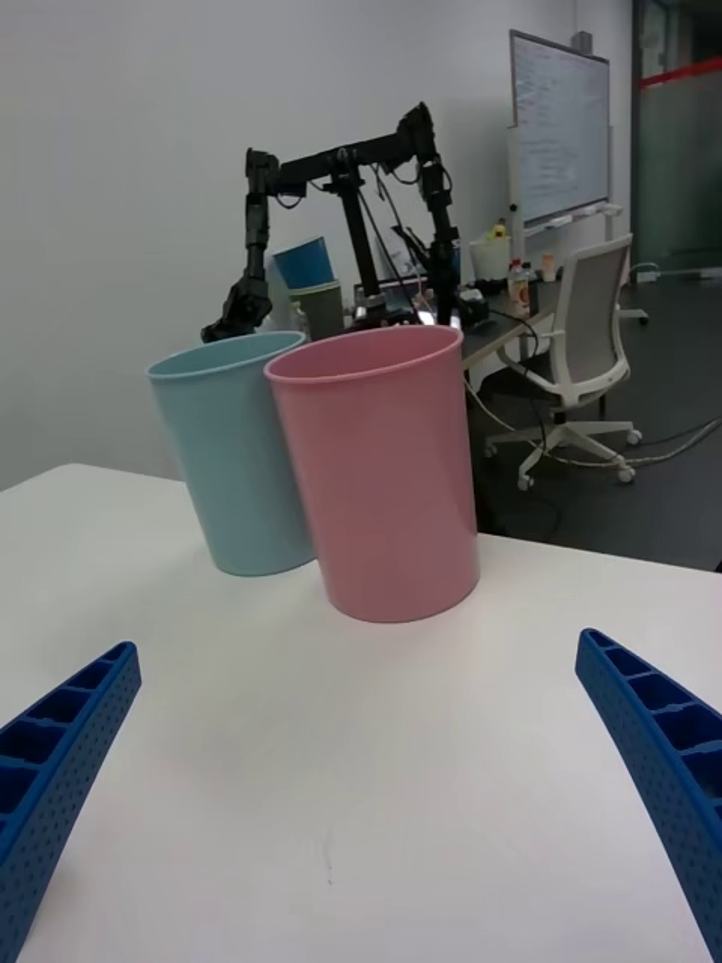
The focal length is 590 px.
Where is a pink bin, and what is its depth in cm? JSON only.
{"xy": [382, 476], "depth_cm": 44.4}
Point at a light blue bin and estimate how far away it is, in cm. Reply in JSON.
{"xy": [233, 452], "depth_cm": 55.9}
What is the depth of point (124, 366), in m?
1.734
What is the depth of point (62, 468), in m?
1.075
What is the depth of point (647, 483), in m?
2.401
